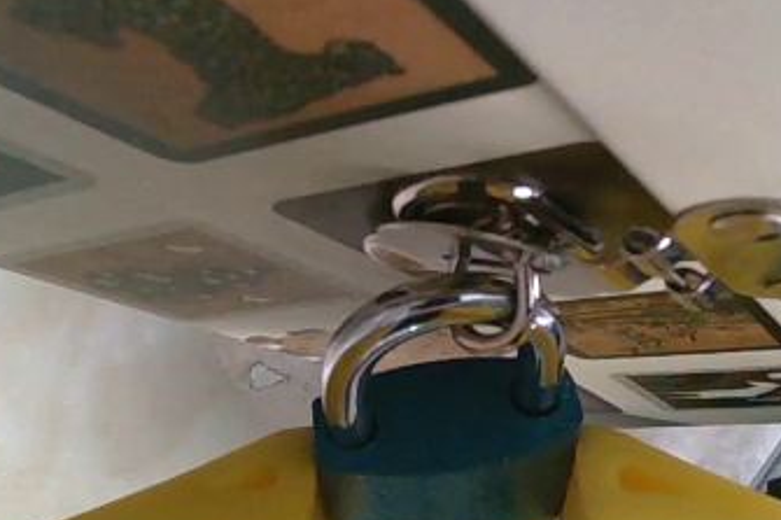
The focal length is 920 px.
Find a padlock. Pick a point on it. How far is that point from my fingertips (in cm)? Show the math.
Where the fingertips would meet: pixel (447, 482), depth: about 9.4 cm
Padlock: pixel (441, 455), depth: about 8.2 cm
Forward = object depth - fingertip depth = 8.2 - 9.4 = -1.2 cm
Right of the fingertips: about -0.1 cm
Down from the fingertips: about -0.7 cm
Distance = sqrt(forward^2 + right^2 + down^2) = sqrt((-1.2)^2 + (-0.1)^2 + (-0.7)^2) = 1.4 cm
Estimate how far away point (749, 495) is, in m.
0.077
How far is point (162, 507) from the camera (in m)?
0.074
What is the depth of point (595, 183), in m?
0.074
